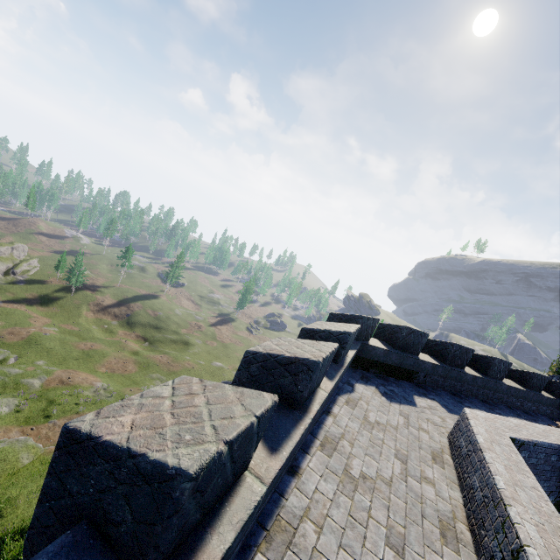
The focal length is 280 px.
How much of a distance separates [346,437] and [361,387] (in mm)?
3051

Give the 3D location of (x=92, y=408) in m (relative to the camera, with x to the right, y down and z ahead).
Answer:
(-21.33, 14.57, 31.83)

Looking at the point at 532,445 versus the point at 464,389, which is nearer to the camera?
the point at 532,445

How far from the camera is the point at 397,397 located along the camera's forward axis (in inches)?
370

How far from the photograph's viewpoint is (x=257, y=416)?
2.52 metres

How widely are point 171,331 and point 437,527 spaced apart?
2759 inches

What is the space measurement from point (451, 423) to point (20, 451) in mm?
26130

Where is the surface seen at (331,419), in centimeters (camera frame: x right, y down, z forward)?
(120, 327, 656)

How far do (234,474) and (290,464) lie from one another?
8.49ft

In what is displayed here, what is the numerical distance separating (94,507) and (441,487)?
21.5 feet

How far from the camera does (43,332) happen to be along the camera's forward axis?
47906mm

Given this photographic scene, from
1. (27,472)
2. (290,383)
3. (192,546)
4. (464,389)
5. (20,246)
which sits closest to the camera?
(192,546)

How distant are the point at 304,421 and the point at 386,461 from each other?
117 inches

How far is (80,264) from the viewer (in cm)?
6150

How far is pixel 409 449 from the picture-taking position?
6.70 metres

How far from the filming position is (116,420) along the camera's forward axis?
7.57ft

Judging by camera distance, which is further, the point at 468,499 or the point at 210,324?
the point at 210,324

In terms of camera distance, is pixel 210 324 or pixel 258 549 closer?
pixel 258 549

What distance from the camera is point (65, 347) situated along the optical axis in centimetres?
4597

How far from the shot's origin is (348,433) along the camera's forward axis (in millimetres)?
6332

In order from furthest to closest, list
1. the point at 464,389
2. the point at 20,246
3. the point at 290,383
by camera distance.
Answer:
the point at 20,246 → the point at 464,389 → the point at 290,383

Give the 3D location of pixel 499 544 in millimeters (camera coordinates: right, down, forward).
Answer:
(3272, 3951, 4180)

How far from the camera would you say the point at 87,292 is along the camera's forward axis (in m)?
66.7
